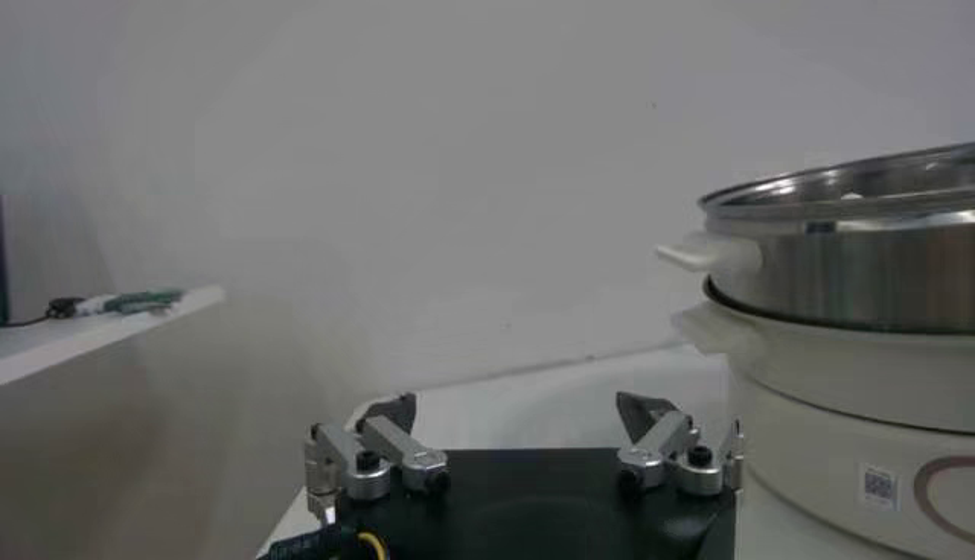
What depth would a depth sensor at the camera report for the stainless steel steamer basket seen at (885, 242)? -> 252 millimeters.
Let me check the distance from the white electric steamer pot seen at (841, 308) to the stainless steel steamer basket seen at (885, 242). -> Looks like 43 millimeters.
